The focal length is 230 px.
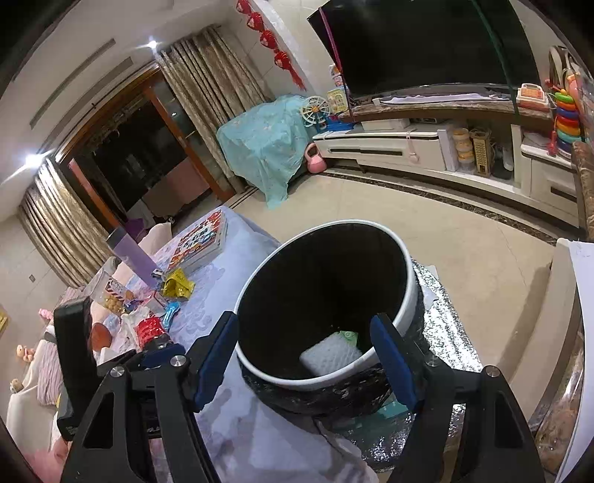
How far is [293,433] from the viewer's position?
0.169m

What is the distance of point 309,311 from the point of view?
32.5cm

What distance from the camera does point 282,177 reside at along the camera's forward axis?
175.7 centimetres

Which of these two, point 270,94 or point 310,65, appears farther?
point 270,94

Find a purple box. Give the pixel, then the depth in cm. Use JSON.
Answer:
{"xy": [136, 258], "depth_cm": 47.1}

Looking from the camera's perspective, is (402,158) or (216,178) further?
(216,178)

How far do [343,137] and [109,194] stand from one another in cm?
344.6

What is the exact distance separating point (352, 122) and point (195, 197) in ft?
9.739

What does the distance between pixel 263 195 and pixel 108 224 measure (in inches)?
79.12

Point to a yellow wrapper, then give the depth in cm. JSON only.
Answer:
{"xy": [178, 286], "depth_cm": 38.7}

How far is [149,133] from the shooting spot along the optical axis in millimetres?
2438

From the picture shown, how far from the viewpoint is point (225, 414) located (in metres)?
0.178

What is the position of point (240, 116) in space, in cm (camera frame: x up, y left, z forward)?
(150.1, 66.3, 207.3)

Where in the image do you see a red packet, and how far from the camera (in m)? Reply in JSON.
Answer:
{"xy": [150, 328], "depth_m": 0.281}

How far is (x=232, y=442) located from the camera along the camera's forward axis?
15.1cm

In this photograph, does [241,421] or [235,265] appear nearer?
[241,421]

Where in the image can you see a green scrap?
[349, 336]

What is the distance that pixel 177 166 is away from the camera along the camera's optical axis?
2.993 metres

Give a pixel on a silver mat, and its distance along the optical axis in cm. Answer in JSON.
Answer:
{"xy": [452, 334], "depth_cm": 35.4}

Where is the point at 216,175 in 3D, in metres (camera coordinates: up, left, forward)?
(0.983, 1.045, 2.533)

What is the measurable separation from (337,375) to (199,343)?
0.325 feet

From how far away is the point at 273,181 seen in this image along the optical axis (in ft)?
5.751
